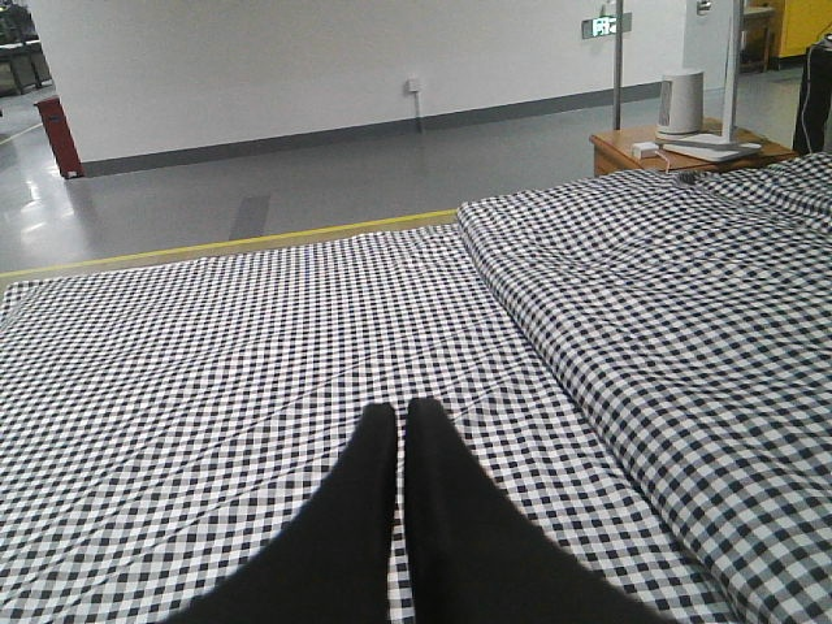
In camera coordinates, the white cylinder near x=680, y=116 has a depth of 6.2 ft.
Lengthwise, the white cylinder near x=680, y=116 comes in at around 0.6 ft.
